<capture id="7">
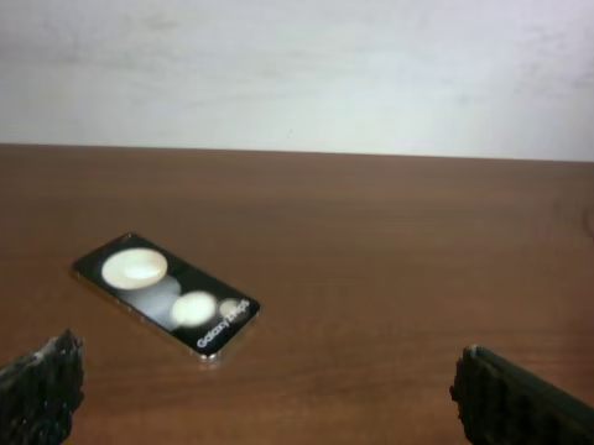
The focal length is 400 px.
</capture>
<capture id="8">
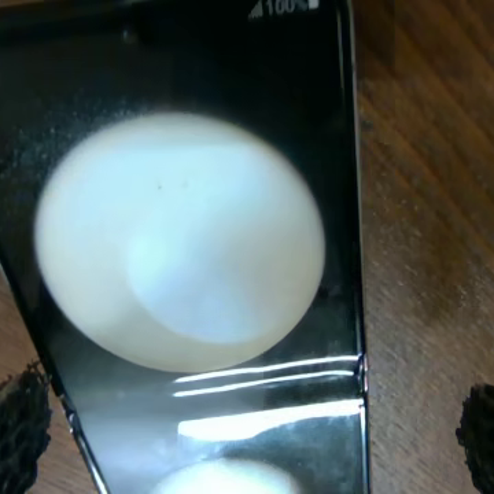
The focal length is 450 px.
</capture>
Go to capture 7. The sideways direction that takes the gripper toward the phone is left.
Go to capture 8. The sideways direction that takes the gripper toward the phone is left.
